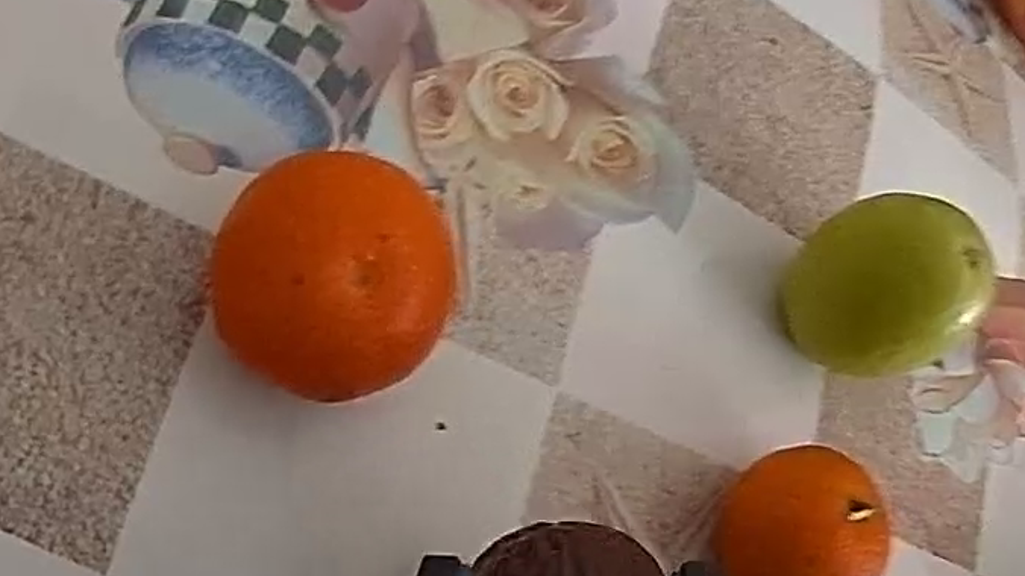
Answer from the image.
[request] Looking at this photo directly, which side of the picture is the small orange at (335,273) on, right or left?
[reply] left
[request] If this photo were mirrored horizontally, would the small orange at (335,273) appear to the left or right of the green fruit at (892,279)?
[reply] right
